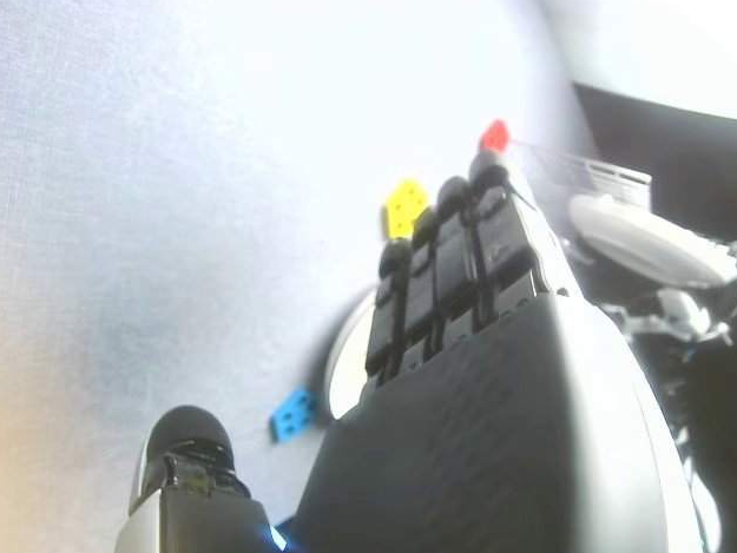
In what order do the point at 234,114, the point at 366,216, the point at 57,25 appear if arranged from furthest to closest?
1. the point at 366,216
2. the point at 234,114
3. the point at 57,25

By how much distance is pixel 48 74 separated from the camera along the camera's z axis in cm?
17.1

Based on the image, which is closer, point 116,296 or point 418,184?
point 116,296

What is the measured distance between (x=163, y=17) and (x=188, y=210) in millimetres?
93

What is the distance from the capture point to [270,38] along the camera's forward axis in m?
0.232

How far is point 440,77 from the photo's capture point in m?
0.345

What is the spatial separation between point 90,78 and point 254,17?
0.091m

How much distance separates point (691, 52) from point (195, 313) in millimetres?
537

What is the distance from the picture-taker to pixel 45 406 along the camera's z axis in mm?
209

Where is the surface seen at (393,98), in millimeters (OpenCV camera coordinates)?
(20, -141, 315)

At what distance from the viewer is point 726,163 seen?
589 mm

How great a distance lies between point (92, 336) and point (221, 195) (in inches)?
4.11

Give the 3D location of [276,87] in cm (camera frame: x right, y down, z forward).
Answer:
(-5.5, -11.4, 24.5)

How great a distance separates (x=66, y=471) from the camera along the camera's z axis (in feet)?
0.744

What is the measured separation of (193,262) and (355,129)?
0.150 meters

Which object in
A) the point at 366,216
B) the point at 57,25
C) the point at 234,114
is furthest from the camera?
the point at 366,216

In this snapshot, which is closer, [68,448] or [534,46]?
[68,448]

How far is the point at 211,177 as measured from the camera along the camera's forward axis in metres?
0.234

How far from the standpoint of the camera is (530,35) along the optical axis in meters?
0.421

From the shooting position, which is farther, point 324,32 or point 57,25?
point 324,32

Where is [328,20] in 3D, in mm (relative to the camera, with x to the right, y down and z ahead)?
(-25, -161, 254)

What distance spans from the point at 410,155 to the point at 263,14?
163 millimetres

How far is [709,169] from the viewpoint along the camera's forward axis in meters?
0.613
